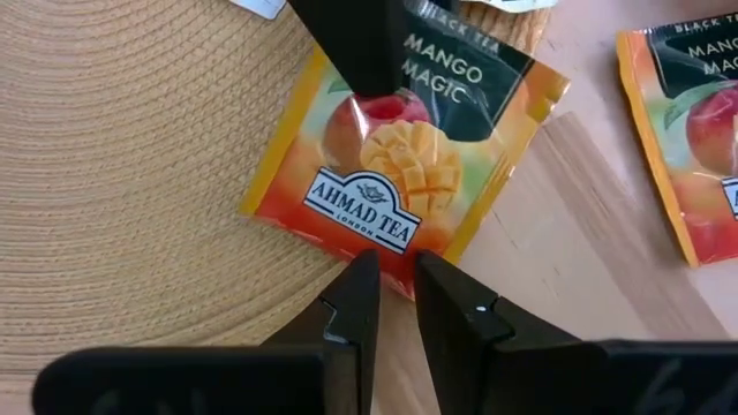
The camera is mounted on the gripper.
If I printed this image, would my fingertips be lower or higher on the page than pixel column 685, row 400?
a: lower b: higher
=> b: higher
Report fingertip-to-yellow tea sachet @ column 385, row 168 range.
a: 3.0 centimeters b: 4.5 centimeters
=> a: 3.0 centimeters
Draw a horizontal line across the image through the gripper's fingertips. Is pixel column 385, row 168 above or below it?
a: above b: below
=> a: above
